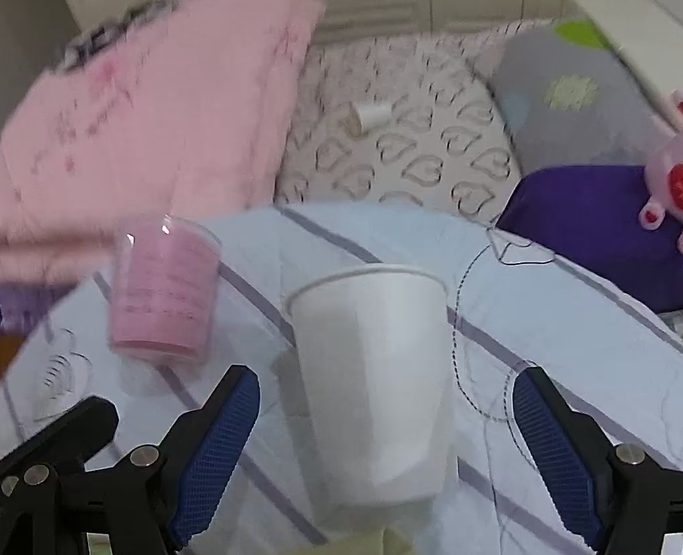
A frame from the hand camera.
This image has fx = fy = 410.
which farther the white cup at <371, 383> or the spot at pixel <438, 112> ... the spot at pixel <438, 112>
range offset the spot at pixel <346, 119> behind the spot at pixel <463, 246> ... 735 mm
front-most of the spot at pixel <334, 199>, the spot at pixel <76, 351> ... the spot at pixel <76, 351>
